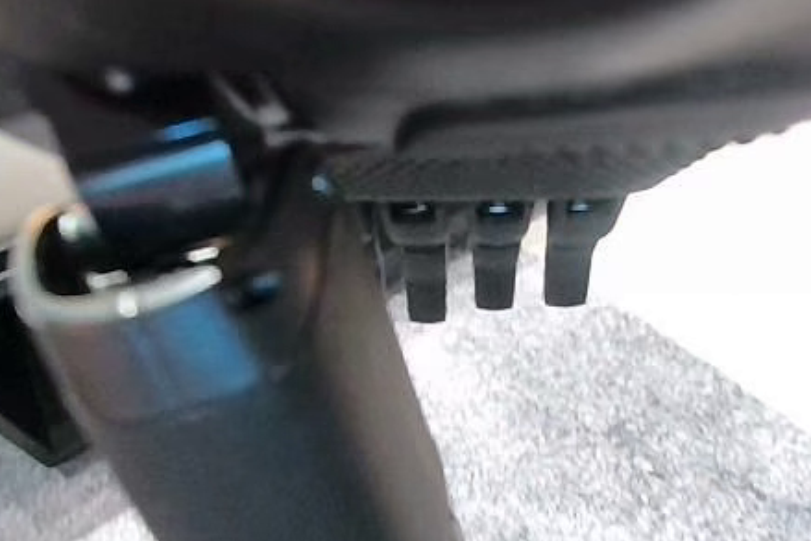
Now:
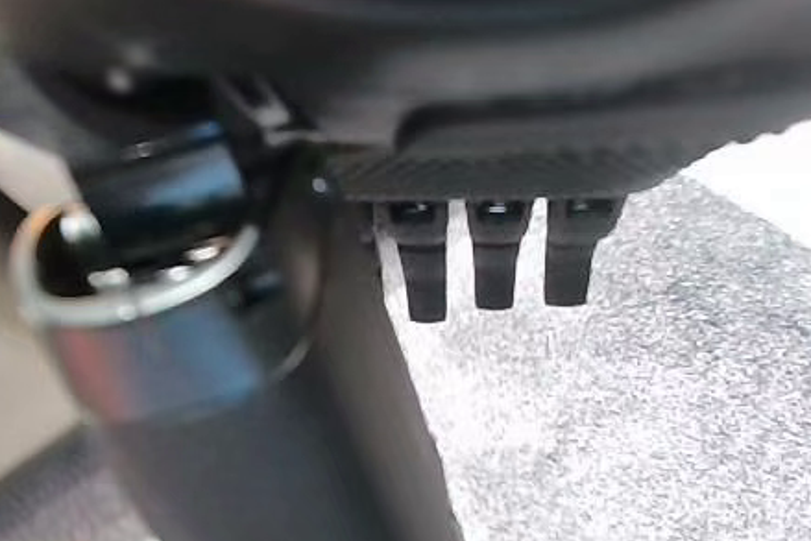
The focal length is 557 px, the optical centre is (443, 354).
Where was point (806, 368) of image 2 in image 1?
[765, 539]
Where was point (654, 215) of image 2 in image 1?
[597, 348]
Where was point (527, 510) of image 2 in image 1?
out of view
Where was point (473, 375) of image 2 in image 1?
hidden
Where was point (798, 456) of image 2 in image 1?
out of view
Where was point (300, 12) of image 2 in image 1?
on the gripper
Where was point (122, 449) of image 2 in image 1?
on the gripper
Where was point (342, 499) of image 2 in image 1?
on the gripper
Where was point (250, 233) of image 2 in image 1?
moved
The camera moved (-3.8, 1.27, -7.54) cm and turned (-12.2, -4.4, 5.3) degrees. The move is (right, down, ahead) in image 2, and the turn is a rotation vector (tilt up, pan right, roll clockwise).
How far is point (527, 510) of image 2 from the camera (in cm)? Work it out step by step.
In image 1: out of view, so can't triangulate
Estimated depth ~ 49.1 cm
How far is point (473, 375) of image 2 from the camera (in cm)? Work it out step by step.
In image 1: hidden, so can't triangulate
Estimated depth ~ 56.0 cm
